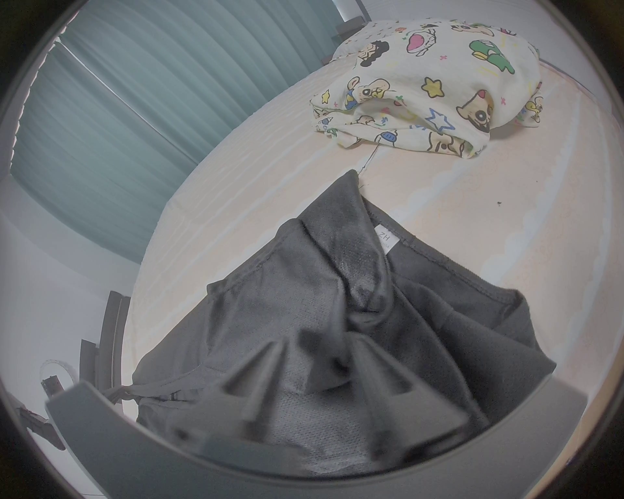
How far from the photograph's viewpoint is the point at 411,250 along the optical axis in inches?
4.12

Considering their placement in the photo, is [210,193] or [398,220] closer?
[398,220]

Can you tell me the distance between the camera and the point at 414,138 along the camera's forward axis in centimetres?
13.1

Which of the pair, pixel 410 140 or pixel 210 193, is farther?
pixel 210 193

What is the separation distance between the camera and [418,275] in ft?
0.317

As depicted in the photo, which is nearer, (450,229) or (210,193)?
(450,229)

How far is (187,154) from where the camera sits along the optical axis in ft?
3.585

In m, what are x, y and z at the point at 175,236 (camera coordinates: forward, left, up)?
(0.410, 0.397, 0.037)

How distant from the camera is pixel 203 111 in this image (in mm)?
917

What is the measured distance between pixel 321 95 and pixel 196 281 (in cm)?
35.0

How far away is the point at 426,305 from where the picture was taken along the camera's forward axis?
0.083 m

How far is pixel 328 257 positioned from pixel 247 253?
0.104 metres

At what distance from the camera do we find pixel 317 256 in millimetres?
142

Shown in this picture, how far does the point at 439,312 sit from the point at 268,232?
0.174 metres

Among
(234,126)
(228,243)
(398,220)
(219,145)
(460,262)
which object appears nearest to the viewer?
(460,262)

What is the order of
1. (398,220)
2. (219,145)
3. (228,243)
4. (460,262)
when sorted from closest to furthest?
(460,262)
(398,220)
(228,243)
(219,145)

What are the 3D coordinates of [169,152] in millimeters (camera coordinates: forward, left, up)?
(1010, 1174, 805)

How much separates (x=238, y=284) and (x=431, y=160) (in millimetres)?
244

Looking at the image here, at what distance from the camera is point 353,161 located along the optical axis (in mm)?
174

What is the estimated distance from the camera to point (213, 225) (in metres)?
0.285

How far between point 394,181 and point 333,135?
0.112m

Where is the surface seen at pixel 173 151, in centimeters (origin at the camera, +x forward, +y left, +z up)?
(102.0, 114.3, 81.2)

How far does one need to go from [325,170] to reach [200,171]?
850mm
